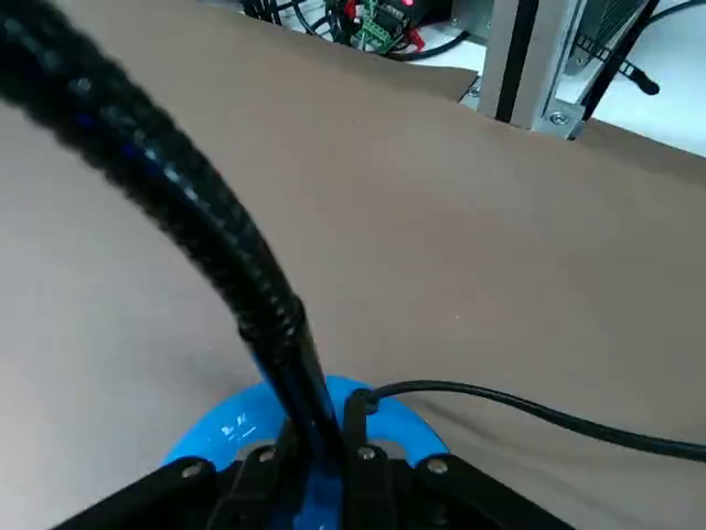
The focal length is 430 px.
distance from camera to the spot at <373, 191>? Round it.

It's 0.26 m away.

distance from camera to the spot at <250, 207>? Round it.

It's 0.27 m away.

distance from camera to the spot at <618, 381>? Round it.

It's 0.19 m away.

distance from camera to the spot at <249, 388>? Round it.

It's 0.19 m away.

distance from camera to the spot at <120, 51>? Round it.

It's 0.39 m away.

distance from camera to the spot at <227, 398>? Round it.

It's 0.20 m away.

